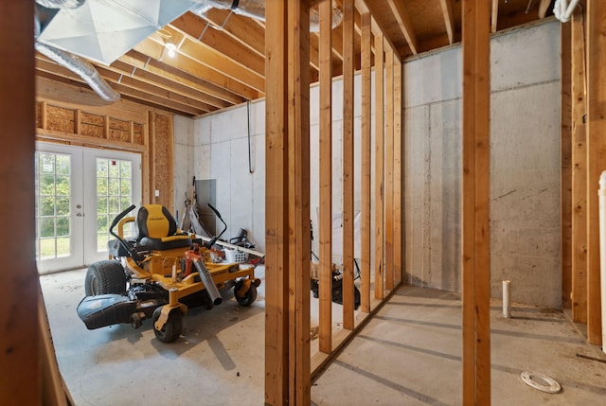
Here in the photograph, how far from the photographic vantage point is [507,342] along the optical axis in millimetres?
2178

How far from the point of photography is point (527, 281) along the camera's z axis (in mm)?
2873

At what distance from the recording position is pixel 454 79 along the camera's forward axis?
3211mm

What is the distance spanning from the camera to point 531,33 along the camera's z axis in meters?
2.80

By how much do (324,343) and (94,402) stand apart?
4.72 ft

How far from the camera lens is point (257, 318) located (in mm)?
2662

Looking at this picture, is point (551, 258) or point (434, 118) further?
point (434, 118)

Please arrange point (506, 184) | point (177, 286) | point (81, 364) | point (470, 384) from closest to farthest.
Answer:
point (470, 384) < point (81, 364) < point (177, 286) < point (506, 184)

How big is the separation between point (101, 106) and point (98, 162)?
0.98m

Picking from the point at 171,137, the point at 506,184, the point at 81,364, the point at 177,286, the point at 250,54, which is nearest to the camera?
the point at 81,364

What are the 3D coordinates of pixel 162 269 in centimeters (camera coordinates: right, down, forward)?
(-144, 68, 279)

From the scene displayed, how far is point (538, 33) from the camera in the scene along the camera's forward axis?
2775 millimetres

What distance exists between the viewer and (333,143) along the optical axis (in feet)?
13.4

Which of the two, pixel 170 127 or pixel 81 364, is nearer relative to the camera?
pixel 81 364

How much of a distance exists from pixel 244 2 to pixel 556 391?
351cm

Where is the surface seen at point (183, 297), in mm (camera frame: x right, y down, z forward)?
(-1123, 888, 2545)

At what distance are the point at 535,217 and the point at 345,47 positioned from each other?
8.48 feet

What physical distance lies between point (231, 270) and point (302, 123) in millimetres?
1928

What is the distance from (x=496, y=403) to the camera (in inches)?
60.6

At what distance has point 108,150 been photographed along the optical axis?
488 cm

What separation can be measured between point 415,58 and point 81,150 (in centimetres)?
534

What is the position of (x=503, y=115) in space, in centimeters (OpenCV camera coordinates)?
(218, -95, 295)

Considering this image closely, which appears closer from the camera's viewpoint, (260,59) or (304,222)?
(304,222)
